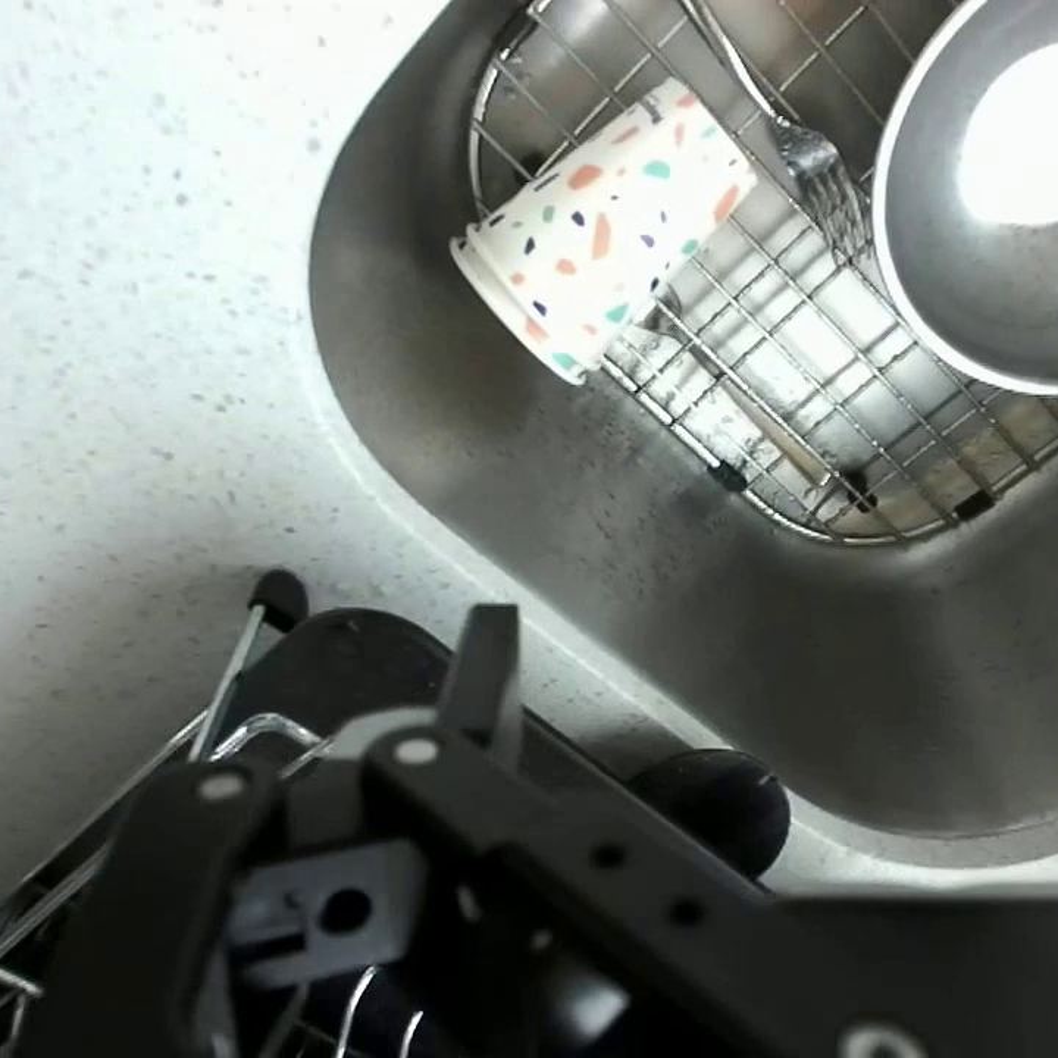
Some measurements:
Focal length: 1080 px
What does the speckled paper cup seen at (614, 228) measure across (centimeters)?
7.1 centimeters
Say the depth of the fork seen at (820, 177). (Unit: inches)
20.3 inches
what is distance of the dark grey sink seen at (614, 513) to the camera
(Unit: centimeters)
50.5 centimeters
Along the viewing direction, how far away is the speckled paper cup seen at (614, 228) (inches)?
17.8 inches
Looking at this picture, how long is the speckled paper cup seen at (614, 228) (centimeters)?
12.1 centimeters
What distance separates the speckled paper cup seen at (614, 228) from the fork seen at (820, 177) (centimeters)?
12.4 centimeters
